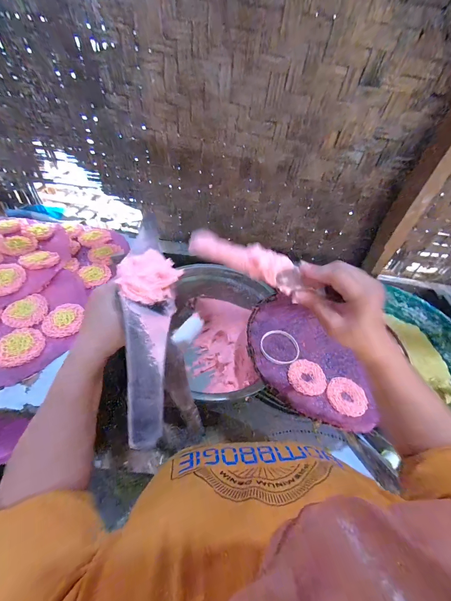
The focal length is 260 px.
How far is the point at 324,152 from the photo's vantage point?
0.696m

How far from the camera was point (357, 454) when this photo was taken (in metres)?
0.607

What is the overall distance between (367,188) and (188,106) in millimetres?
558

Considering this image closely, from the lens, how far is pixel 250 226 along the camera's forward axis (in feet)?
2.918

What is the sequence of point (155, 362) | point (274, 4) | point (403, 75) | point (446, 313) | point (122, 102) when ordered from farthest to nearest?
point (446, 313), point (122, 102), point (403, 75), point (274, 4), point (155, 362)

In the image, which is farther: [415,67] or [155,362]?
[415,67]

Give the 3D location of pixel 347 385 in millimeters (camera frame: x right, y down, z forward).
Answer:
(257, 180, 540)

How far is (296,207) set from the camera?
0.827 meters

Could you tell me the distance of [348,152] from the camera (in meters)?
0.697

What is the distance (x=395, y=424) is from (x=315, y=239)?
0.714m

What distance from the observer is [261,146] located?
0.713m

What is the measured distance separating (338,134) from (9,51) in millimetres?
863

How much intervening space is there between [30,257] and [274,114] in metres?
0.690

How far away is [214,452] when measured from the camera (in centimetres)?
33.3

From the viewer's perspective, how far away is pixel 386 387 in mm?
311

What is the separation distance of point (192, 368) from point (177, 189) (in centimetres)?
57.8

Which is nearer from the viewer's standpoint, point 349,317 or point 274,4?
point 349,317

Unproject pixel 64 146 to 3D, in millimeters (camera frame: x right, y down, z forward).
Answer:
(-510, -486, 807)

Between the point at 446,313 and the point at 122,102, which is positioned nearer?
the point at 122,102

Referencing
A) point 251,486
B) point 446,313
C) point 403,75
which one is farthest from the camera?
point 446,313

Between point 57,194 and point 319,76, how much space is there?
106.4 centimetres

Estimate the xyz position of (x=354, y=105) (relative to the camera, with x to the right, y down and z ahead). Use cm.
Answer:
(31.5, -47.4, 62.1)

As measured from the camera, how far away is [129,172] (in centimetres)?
83.7
